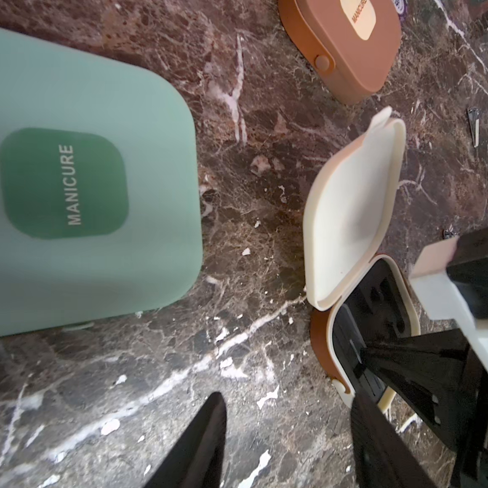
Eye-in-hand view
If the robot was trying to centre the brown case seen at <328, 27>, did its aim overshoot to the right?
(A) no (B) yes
(A)
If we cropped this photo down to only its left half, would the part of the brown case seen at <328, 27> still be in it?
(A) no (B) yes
(A)
